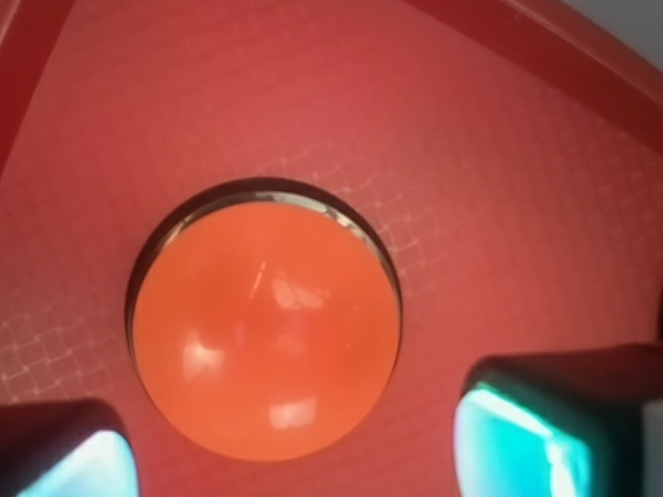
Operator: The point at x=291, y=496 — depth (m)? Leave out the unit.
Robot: 0.151
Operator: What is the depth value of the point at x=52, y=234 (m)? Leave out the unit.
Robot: 0.135
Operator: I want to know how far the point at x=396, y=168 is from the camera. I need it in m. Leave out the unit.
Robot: 0.153
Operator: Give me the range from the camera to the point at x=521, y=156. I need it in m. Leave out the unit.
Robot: 0.159
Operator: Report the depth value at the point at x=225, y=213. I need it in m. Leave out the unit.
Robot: 0.109
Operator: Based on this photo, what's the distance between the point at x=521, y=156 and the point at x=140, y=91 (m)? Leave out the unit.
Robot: 0.132
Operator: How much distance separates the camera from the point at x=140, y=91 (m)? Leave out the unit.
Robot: 0.138
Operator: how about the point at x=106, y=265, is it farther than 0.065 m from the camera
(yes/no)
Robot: yes
